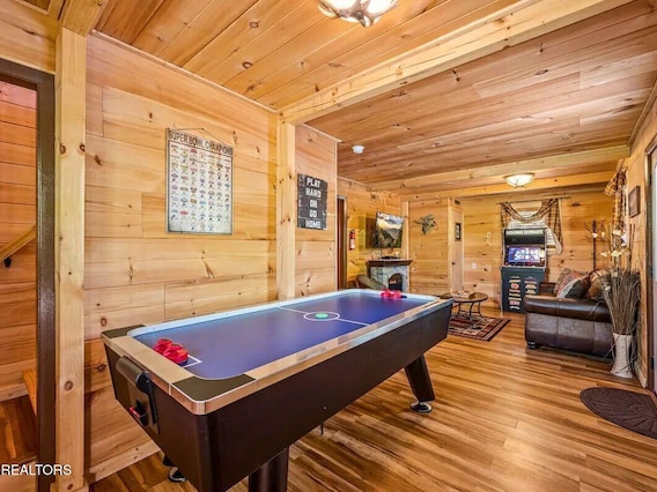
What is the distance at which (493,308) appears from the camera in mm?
6389

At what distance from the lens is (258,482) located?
4.00 ft

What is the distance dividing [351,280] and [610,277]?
11.0 feet

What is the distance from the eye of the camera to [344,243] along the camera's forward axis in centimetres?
528

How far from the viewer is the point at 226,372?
1106 millimetres

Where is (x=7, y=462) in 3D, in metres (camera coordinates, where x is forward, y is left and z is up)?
(1.67, 1.65, -1.12)

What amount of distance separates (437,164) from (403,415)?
3.36 metres

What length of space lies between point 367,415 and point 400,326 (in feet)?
3.66

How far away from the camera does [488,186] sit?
583cm

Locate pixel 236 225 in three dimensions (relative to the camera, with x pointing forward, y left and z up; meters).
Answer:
(2.42, 0.69, 0.15)

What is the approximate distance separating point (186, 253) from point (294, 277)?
35.3 inches

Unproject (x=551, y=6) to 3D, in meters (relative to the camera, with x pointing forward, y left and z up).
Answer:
(1.40, -1.01, 1.08)

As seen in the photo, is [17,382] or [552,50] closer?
[552,50]

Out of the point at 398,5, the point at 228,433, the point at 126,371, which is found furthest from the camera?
the point at 398,5

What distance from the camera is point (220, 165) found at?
2.29m

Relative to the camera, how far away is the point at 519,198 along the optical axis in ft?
21.0

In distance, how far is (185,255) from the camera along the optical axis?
2.14 meters

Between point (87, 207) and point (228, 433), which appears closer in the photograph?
point (228, 433)

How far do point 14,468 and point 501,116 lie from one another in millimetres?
3987

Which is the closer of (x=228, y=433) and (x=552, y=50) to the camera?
(x=228, y=433)

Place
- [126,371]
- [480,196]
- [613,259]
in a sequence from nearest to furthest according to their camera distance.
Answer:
[126,371] < [613,259] < [480,196]

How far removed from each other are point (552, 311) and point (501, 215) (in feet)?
11.4

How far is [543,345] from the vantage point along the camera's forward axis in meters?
3.88
